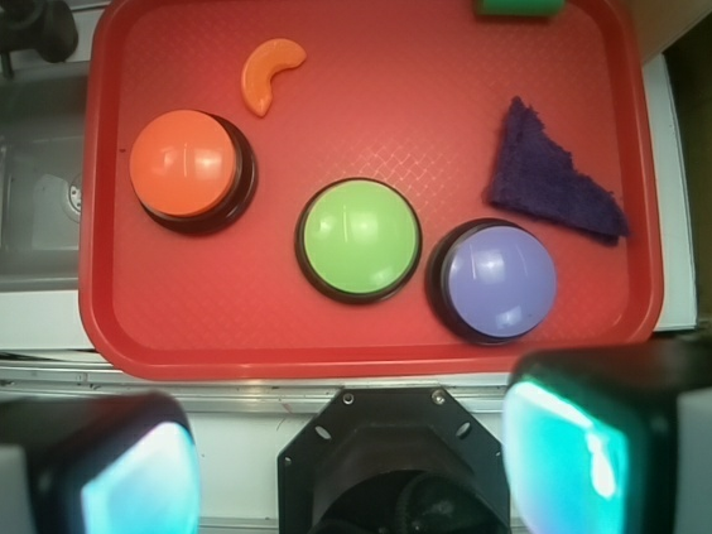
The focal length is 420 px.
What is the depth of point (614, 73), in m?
0.310
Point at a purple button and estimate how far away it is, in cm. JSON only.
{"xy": [500, 280], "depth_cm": 26.3}
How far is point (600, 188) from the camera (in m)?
0.287
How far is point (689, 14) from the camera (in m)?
0.245
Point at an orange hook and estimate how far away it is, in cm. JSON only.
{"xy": [272, 72], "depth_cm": 29.5}
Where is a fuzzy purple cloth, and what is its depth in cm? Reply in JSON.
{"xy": [547, 174], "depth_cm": 28.4}
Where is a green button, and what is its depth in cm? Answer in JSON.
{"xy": [359, 237], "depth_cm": 26.2}
